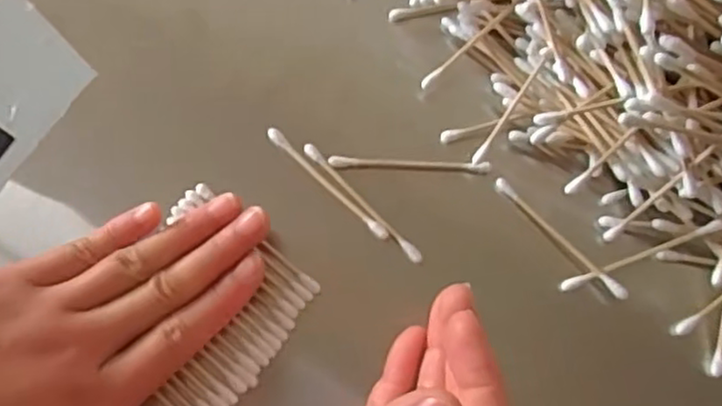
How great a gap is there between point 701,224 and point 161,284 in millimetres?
222

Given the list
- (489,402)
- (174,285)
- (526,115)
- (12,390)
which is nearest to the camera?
(489,402)

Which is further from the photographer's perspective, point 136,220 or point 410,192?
point 410,192

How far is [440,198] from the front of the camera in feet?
1.068

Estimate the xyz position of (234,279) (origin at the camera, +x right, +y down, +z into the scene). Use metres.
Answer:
(-0.052, 0.031, 0.286)

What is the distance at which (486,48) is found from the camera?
1.047 feet

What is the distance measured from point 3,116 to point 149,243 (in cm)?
10.2

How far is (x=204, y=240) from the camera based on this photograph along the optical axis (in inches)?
11.33

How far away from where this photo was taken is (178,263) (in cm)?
28.4

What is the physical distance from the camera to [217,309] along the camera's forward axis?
0.929ft

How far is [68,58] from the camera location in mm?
329

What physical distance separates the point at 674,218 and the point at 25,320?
0.260 m

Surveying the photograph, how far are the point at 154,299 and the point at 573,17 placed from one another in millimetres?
210

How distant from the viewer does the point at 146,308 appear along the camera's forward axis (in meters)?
0.276

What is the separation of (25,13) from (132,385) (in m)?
0.191

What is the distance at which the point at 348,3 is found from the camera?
339mm

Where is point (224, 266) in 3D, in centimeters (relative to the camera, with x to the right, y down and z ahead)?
(-5.6, 2.6, 28.5)

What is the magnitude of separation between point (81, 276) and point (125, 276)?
0.017 meters

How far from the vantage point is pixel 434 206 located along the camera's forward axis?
0.330 meters

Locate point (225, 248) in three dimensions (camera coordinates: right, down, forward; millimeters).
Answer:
(-56, 18, 286)

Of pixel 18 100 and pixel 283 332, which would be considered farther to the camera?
pixel 18 100

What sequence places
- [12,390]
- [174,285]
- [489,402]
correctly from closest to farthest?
1. [489,402]
2. [12,390]
3. [174,285]
